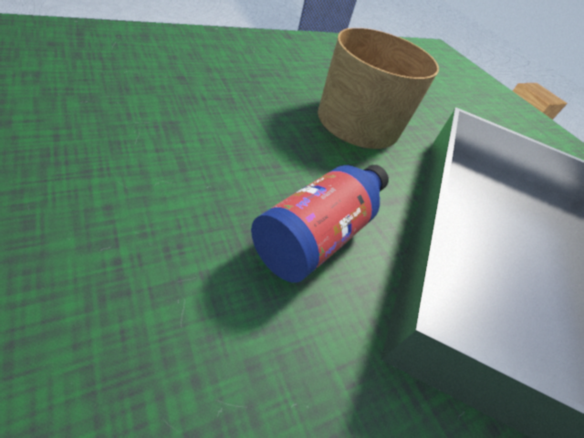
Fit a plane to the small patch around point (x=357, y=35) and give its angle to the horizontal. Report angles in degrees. 90
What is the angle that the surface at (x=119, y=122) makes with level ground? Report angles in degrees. 0
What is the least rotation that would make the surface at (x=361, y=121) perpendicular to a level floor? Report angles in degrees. 2
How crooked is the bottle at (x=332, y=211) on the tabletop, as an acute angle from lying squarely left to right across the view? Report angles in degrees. 47
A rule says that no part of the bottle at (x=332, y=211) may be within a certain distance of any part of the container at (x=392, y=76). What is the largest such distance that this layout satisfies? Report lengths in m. 0.090
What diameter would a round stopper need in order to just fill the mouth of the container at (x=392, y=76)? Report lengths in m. 0.130
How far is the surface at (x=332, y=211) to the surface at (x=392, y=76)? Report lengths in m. 0.205
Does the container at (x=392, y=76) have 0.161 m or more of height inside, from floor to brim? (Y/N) N.
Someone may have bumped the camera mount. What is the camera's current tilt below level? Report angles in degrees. 47
